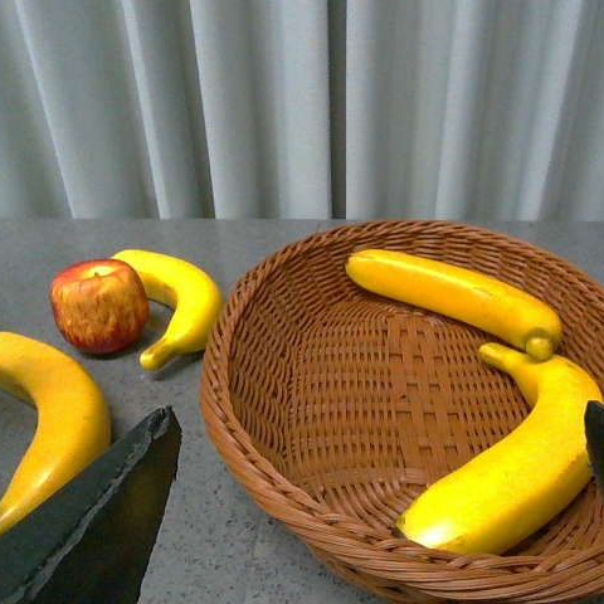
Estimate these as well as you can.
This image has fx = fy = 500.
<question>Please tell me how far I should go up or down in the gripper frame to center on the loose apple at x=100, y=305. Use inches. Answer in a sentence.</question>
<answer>The up/down offset of the loose apple at x=100, y=305 from the tool axis, in the gripper frame, is 4.4 inches down.</answer>
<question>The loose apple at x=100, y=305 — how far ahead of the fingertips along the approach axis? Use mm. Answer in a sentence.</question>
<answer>The forward distance from the fingertips along the gripper's axis to the loose apple at x=100, y=305 is 241 millimetres.</answer>
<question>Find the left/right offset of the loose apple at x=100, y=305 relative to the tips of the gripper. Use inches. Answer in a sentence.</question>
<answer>Measured sideways from the fingers, the position of the loose apple at x=100, y=305 is 6.9 inches to the left.</answer>
